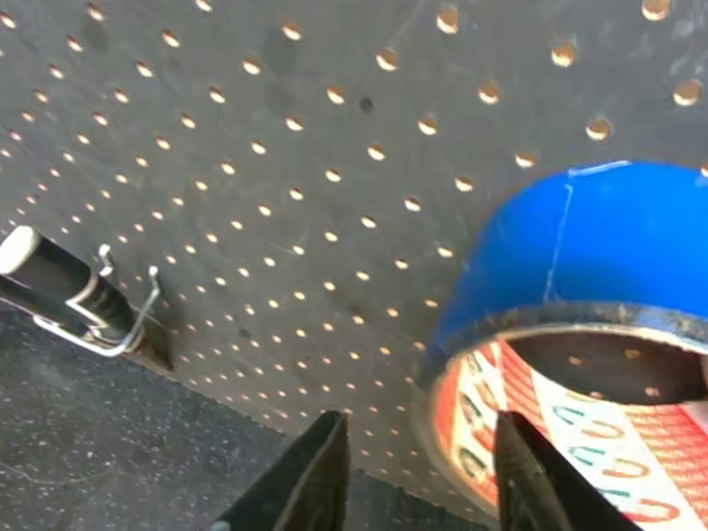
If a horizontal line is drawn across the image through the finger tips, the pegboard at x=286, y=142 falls above it.
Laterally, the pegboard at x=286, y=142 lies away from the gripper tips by 4.3 centimeters left.
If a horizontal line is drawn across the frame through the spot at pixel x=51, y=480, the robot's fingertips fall above it.
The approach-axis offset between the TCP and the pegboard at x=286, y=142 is 7.5 centimeters.
